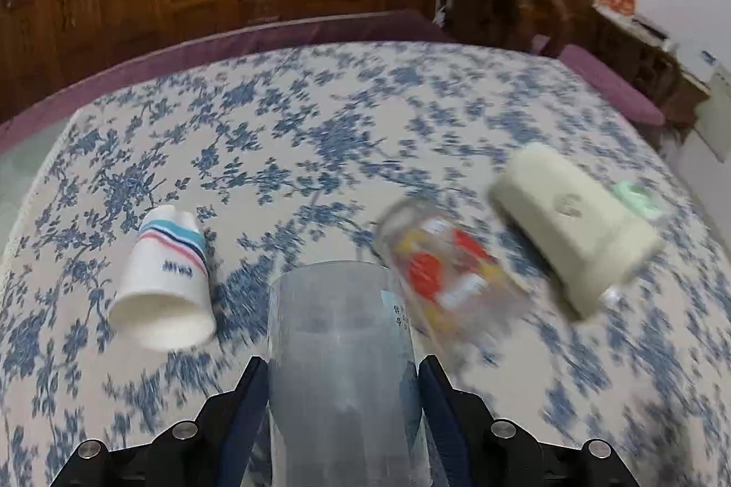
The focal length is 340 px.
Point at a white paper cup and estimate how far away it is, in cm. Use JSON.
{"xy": [161, 307], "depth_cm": 18.7}
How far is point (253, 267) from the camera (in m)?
0.252
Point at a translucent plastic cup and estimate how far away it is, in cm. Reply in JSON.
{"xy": [344, 400], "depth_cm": 9.6}
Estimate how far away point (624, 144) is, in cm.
37.9
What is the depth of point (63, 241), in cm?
26.8
